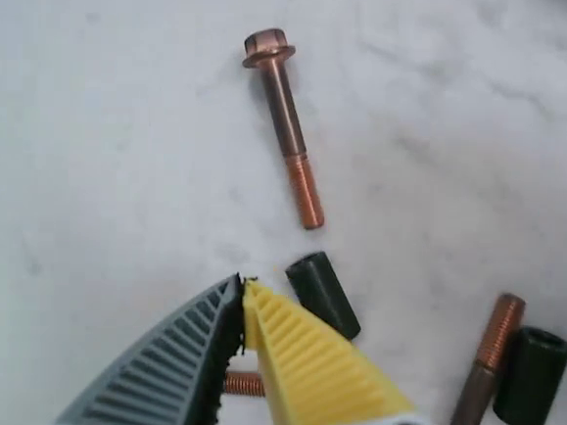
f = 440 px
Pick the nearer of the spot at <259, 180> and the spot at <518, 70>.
The spot at <518, 70>.
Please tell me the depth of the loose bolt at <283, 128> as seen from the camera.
~0.174 m.
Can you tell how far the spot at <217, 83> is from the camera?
~0.197 m.
